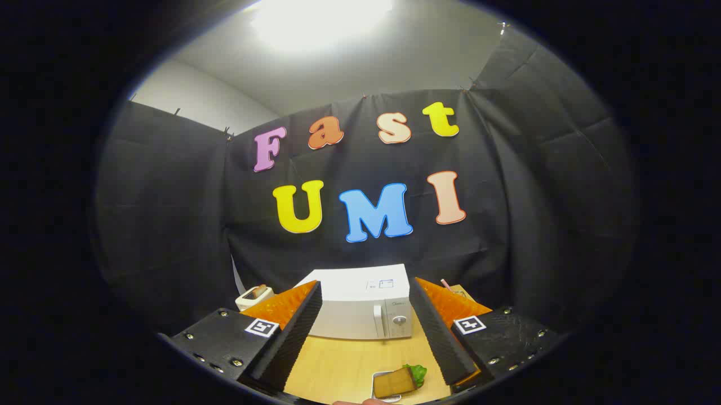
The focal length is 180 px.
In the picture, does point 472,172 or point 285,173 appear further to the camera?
point 285,173

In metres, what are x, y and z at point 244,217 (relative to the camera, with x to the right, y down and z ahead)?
(-0.768, 0.057, 0.984)

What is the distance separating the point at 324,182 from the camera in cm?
94.5

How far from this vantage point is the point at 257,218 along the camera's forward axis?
97.5 centimetres

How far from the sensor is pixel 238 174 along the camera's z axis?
1.011m

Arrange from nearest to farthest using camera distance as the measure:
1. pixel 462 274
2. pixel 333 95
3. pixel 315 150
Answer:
pixel 462 274, pixel 315 150, pixel 333 95

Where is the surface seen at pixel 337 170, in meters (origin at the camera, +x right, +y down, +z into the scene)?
(-0.153, -0.241, 0.942)

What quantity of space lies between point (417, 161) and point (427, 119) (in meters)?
0.327

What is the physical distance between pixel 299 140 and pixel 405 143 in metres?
0.614

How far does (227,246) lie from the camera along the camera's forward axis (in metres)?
0.954

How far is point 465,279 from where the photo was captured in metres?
0.809

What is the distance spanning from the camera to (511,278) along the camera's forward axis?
2.208ft

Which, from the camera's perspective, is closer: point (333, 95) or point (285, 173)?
point (285, 173)

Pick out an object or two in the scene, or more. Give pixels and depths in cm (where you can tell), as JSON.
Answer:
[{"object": "food", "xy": [399, 381]}, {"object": "white microwave", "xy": [361, 306], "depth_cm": 45.8}, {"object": "wooden table", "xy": [344, 360]}, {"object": "toaster", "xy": [254, 296], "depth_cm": 61.0}]

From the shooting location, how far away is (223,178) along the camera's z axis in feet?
3.261

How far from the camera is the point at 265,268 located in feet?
3.134

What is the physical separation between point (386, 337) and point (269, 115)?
3.059 metres

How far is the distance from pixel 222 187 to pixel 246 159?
0.286 m
